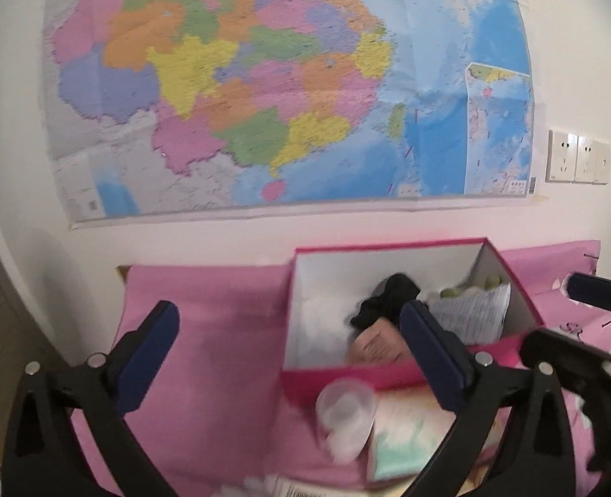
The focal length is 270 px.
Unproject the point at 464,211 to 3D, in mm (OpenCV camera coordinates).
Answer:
(236, -50, 340)

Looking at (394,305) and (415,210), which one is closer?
(394,305)

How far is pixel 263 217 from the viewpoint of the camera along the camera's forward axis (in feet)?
1.235

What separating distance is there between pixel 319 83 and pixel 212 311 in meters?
0.368

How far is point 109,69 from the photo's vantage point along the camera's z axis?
10.32 inches

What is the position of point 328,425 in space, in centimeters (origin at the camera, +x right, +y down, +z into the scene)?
(1.7, 12.1, 15.2)

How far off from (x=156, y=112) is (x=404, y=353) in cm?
45.3

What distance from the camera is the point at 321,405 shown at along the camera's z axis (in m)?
0.159

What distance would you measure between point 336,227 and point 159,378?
1.078 ft

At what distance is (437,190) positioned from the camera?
32.8cm

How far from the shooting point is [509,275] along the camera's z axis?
0.263 metres

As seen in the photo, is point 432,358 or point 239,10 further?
point 239,10

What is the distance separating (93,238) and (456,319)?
26.01 inches

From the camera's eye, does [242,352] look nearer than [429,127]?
No

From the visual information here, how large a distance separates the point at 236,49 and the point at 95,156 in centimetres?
32.0

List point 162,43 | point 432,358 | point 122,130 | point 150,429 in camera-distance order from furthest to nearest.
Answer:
point 122,130 > point 162,43 > point 150,429 > point 432,358

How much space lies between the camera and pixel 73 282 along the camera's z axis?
21.21 inches

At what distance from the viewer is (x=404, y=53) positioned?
0.788 feet

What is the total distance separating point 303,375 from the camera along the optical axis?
205mm

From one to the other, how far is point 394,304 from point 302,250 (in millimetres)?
135

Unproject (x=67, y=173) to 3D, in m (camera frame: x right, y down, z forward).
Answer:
(-0.493, -0.145, 0.366)

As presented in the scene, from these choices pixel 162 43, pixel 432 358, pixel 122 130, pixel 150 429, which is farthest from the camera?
pixel 122 130

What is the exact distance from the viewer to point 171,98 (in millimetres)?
292
